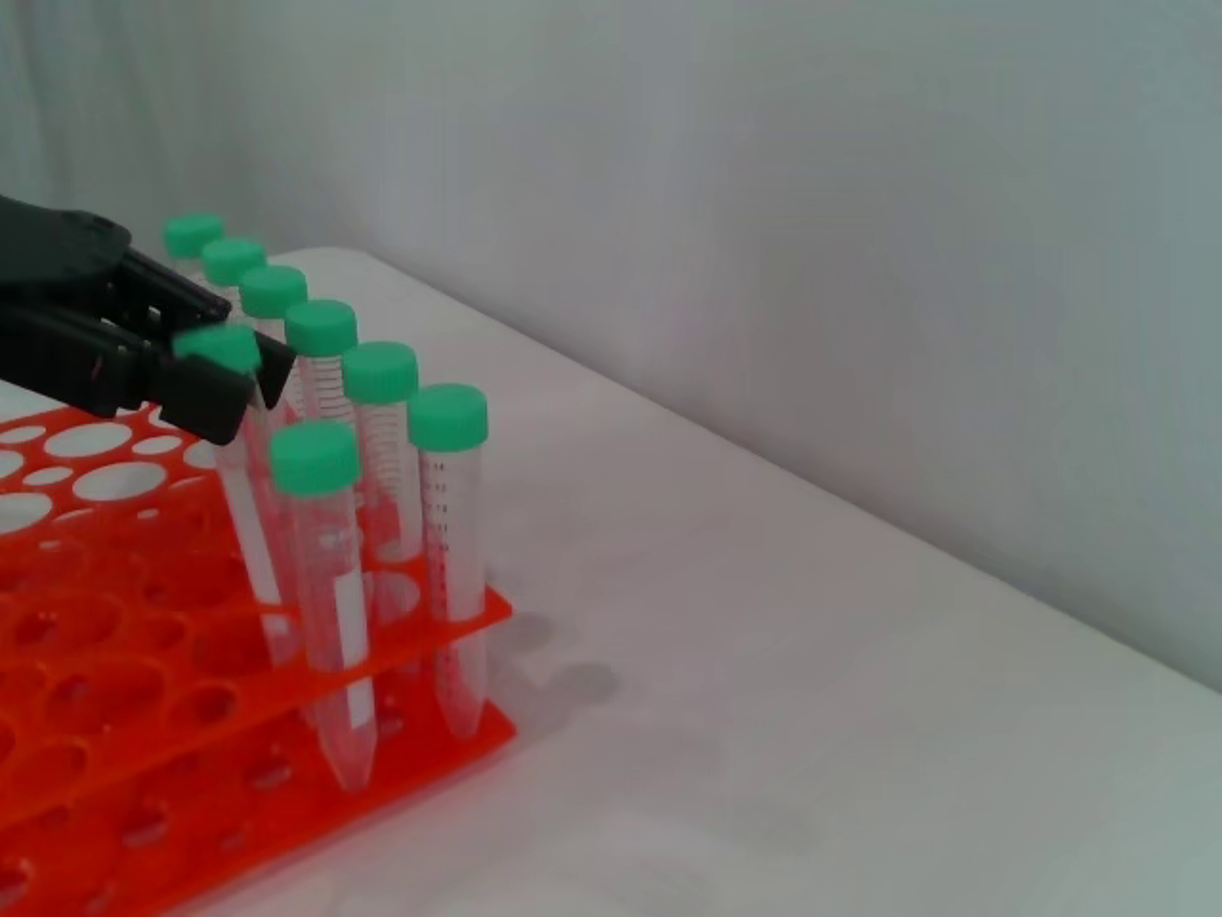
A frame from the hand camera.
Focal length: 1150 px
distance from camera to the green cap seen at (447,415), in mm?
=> Maybe 293 millimetres.
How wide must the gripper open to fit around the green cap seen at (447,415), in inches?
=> I'd put it at 0.8 inches.
